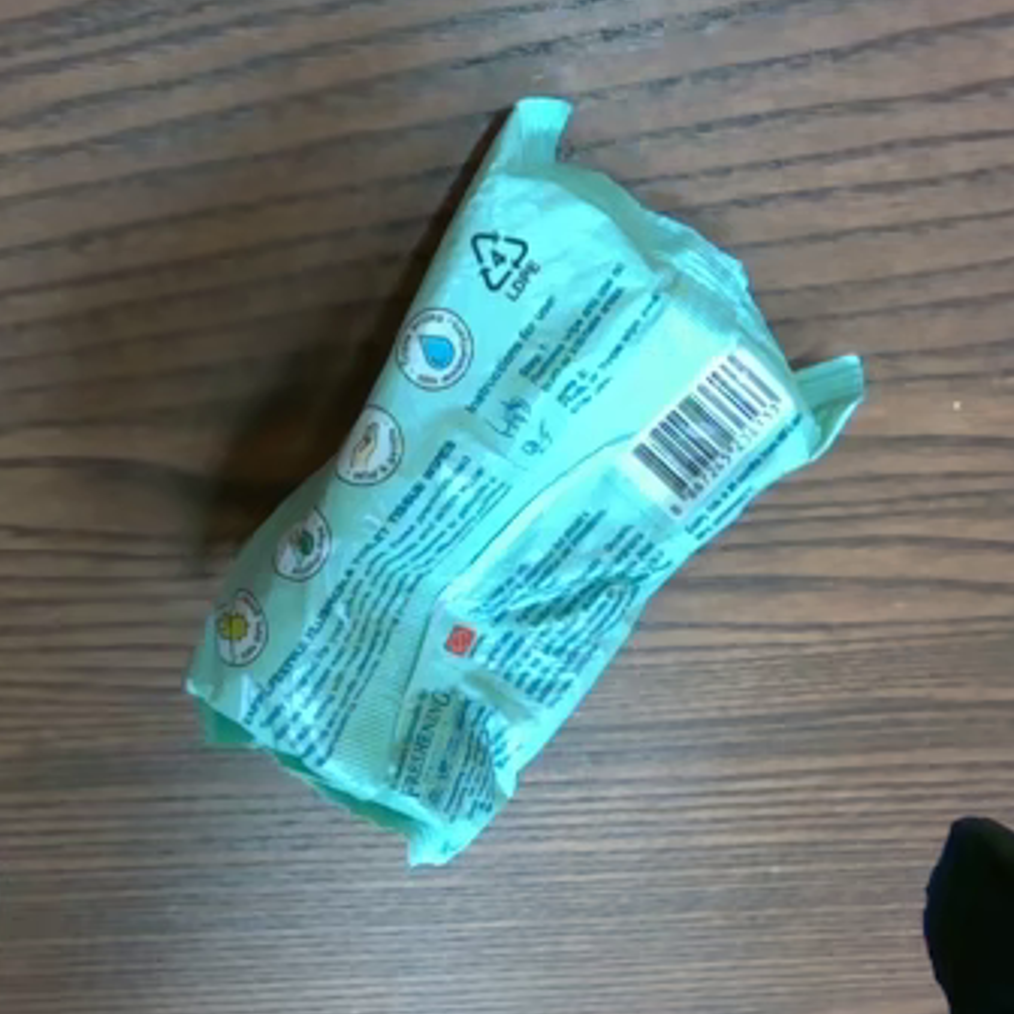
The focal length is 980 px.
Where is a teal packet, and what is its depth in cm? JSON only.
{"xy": [589, 405], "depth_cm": 16.2}
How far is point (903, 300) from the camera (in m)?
0.18
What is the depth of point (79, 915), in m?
0.23
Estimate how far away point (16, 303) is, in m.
0.18
